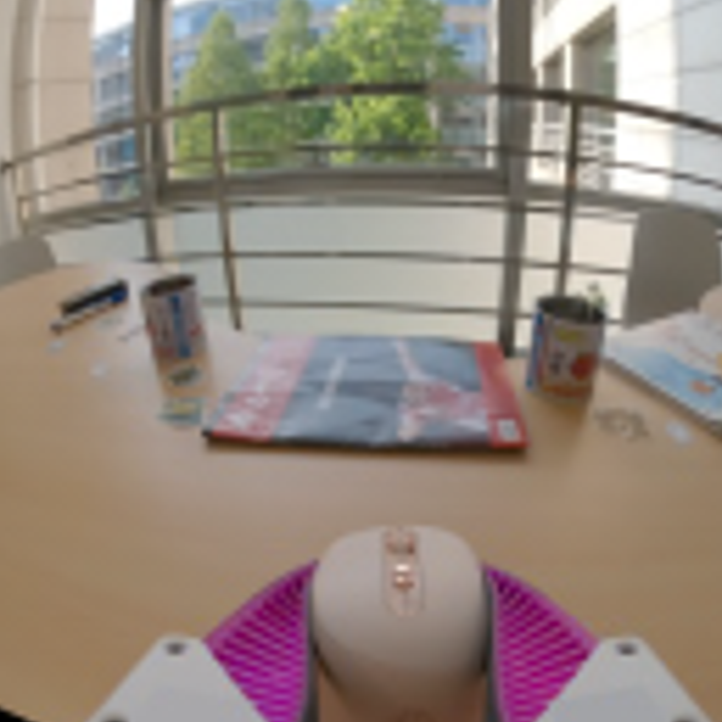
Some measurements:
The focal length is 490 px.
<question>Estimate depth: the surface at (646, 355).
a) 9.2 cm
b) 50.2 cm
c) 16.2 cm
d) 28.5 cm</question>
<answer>b</answer>
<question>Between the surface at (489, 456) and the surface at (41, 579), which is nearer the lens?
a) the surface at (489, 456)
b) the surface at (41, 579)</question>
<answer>b</answer>
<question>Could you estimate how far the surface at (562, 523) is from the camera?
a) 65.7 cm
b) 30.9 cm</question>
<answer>b</answer>
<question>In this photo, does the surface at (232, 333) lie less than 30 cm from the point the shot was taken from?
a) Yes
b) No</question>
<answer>b</answer>
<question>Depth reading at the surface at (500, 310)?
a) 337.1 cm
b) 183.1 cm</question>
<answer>b</answer>
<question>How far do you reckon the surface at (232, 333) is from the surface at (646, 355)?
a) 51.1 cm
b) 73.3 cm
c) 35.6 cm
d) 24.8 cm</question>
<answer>a</answer>
